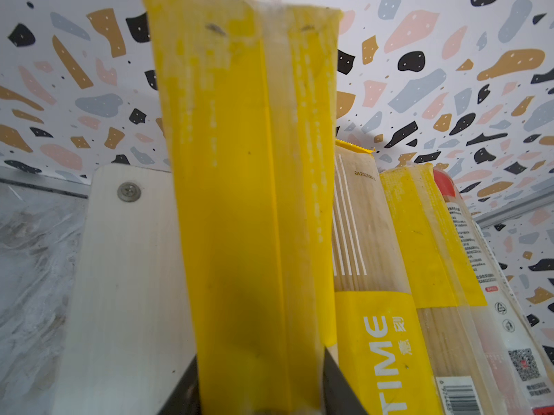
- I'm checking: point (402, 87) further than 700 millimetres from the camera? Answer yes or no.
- No.
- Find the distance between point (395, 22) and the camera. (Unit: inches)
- The depth is 10.9 inches.
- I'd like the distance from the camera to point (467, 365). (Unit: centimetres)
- That's 17.5 centimetres.
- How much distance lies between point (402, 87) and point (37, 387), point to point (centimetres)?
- Best guess: 64.7 centimetres.
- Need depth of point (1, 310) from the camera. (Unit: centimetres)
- Around 31.5 centimetres.
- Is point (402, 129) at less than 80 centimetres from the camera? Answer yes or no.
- Yes.
